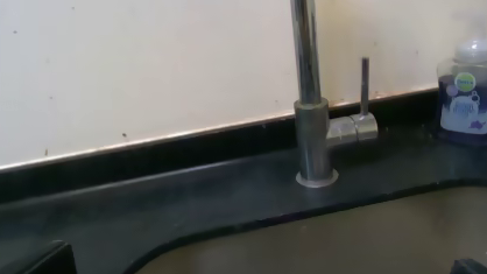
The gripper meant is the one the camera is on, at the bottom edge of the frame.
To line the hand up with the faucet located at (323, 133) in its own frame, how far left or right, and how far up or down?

To center the faucet located at (323, 133) on the tool axis, the gripper moves 6.4 cm to the right and 12.2 cm down.

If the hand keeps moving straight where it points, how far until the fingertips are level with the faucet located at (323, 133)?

30.7 cm ahead.

